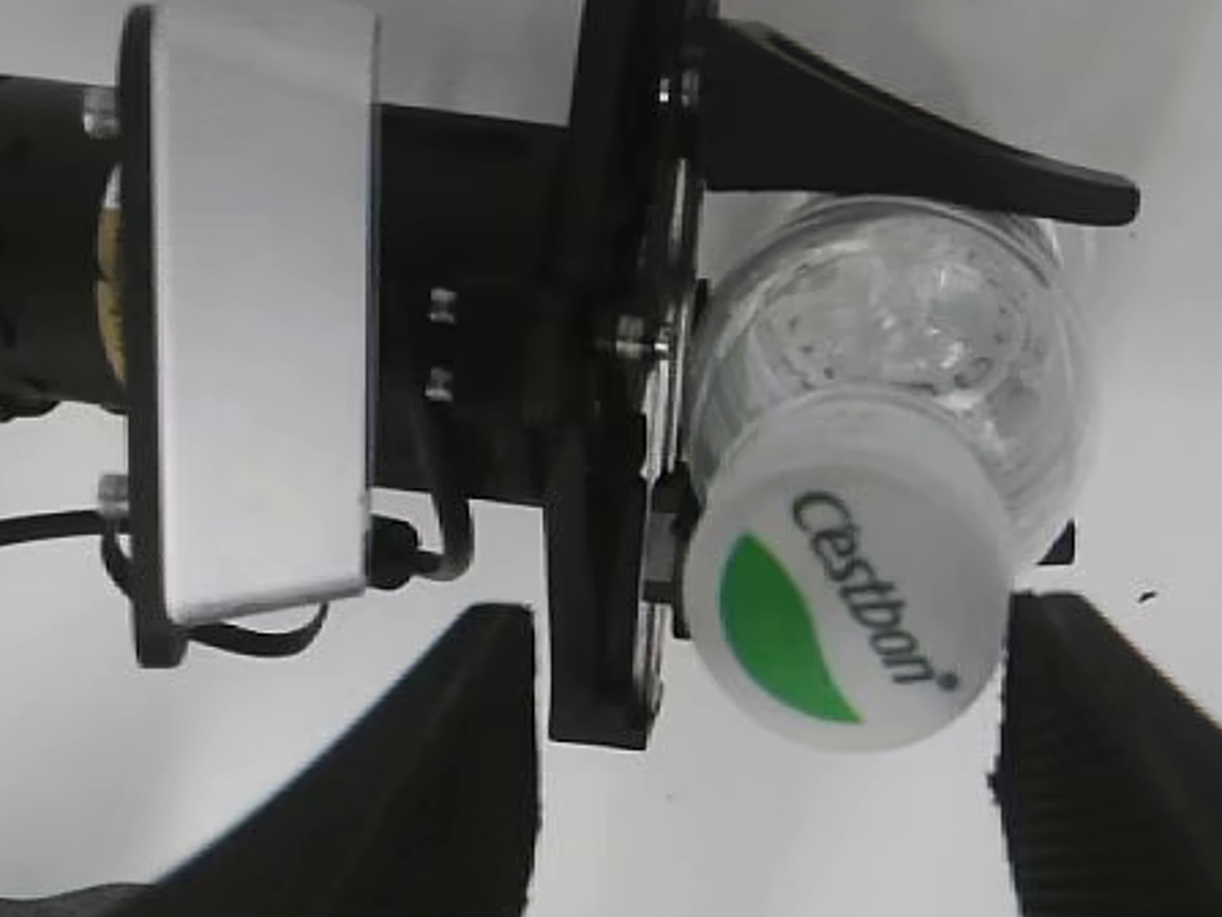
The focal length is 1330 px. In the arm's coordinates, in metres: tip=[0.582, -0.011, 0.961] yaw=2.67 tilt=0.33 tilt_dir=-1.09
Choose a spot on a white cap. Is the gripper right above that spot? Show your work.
White cap: at (849, 549)
Where the gripper would land: (786, 675)
Error right in the image ≈ 0.006 m
Error up in the image ≈ 0.013 m
Image right, in the arm's axes = (cos(yaw), sin(yaw)) = (cos(2.67), sin(2.67)) = (-0.891, 0.454)
Image up, in the arm's axes = (-sin(yaw), cos(yaw)) = (-0.454, -0.891)
Move = error right × image right + error up × image up = 0.006 × (-0.891, 0.454) + 0.013 × (-0.454, -0.891) = (-0.011, -0.009) m
New position = tip + move = (0.582, -0.011) + (-0.011, -0.009) = (0.571, -0.020) m
Length of the move = √((-0.011)² + (-0.009)²) = 0.014 m
Lined up (within 0.02 m)? 0.014 < 0.02, so yes
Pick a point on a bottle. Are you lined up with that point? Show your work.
Bottle: at (874, 454)
Where the gripper would land: (786, 675)
Error right in the image ≈ 0.006 m
Error up in the image ≈ 0.021 m
Image right, in the arm's axes = (cos(yaw), sin(yaw)) = (cos(2.67), sin(2.67)) = (-0.891, 0.454)
Image up, in the arm's axes = (-sin(yaw), cos(yaw)) = (-0.454, -0.891)
Move = error right × image right + error up × image up = 0.006 × (-0.891, 0.454) + 0.021 × (-0.454, -0.891) = (-0.015, -0.016) m
New position = tip + move = (0.582, -0.011) + (-0.015, -0.016) = (0.567, -0.027) m
Length of the move = √((-0.015)² + (-0.016)²) = 0.022 m
Lined up (within 0.02 m)? 0.022 ≥ 0.02, so no
